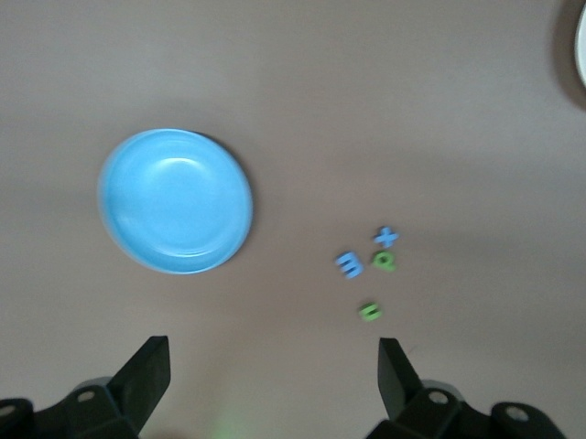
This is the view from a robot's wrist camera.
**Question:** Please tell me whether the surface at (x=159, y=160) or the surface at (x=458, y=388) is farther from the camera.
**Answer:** the surface at (x=458, y=388)

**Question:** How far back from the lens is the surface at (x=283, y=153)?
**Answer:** 0.475 metres

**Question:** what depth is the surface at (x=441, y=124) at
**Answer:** 0.462 metres

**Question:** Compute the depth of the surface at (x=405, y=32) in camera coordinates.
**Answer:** 0.431 metres

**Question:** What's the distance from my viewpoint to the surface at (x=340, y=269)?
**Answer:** 0.524 metres

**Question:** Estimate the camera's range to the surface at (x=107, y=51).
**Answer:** 0.442 metres

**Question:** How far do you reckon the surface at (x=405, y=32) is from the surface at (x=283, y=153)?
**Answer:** 0.210 metres

